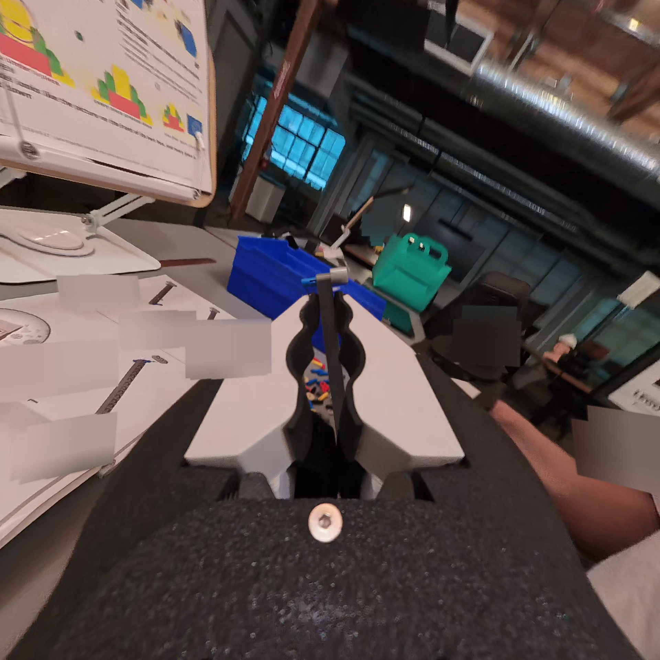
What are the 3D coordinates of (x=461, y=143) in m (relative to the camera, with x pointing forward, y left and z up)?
(4.693, -2.229, 3.161)

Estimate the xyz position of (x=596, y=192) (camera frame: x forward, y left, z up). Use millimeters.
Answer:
(4022, -3877, 1995)

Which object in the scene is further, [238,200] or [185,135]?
[238,200]

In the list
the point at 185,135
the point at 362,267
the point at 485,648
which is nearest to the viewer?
the point at 485,648

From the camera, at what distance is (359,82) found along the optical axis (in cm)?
484.5

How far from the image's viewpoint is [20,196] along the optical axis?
132.6 centimetres

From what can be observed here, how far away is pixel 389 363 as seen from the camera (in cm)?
9.2

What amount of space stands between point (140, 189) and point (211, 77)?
23.0 centimetres

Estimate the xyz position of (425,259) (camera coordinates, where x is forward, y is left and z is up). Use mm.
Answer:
(1299, -447, 333)

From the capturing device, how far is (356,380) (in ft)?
0.280

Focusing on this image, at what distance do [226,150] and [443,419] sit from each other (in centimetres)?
82.8

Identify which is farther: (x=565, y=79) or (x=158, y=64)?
(x=565, y=79)

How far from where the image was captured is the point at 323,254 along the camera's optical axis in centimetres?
149.1

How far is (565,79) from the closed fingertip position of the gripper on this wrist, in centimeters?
467.7

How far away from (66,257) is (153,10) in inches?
11.99

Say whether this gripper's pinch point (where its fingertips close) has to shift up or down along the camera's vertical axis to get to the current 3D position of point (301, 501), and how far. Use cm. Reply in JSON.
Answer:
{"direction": "down", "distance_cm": 4.8}

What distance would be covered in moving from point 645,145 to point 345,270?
13.864 feet

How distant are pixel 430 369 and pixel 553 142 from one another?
4.219m

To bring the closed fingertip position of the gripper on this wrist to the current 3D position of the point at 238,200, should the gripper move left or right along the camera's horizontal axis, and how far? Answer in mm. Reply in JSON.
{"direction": "left", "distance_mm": 1407}

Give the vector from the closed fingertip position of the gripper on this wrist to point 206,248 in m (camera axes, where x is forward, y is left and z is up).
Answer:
(0.494, 0.289, 0.177)

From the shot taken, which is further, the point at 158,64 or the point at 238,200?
the point at 238,200

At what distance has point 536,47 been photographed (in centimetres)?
300.9

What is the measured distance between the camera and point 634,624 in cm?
23.8

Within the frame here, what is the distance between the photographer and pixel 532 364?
4016mm

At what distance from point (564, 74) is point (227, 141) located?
4.363 meters

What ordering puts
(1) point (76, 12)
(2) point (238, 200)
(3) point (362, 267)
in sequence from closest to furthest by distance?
(1) point (76, 12) → (3) point (362, 267) → (2) point (238, 200)

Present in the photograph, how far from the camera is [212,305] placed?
16.97 inches
